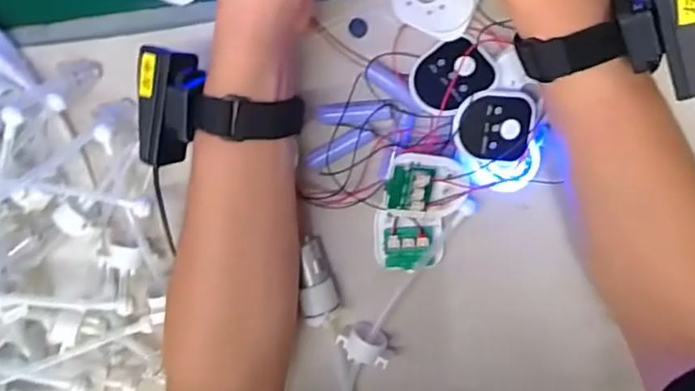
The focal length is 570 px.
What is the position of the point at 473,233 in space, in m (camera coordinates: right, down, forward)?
(0.093, 0.028, 0.416)

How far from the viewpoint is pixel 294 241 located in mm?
379

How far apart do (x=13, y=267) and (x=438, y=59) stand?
12.80 inches

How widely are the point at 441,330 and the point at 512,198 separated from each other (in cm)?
11.5

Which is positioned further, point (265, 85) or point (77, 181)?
point (77, 181)

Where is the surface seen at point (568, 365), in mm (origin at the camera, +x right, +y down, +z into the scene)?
(164, 126, 422)

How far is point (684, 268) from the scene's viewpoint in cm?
31.7

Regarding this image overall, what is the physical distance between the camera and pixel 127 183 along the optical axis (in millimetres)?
421

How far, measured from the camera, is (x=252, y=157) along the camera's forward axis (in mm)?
336

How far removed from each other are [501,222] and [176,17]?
0.301m

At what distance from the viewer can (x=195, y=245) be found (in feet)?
1.175

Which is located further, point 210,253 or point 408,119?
point 408,119

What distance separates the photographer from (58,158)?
0.408 metres

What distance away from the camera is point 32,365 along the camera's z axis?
0.421 meters

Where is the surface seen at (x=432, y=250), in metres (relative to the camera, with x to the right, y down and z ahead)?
(0.061, 0.040, 0.410)

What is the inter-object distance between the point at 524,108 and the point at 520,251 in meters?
0.106

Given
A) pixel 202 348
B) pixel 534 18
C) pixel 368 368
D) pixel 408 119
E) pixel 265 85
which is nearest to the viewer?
pixel 534 18

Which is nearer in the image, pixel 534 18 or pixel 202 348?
pixel 534 18

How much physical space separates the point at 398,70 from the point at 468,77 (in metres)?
0.048

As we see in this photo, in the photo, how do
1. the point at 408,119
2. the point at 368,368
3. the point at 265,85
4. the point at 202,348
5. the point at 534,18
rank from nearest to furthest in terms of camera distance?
the point at 534,18
the point at 265,85
the point at 202,348
the point at 408,119
the point at 368,368

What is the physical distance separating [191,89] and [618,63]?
0.234 metres

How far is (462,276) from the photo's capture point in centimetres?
42.4

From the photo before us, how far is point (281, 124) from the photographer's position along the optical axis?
34.2 cm
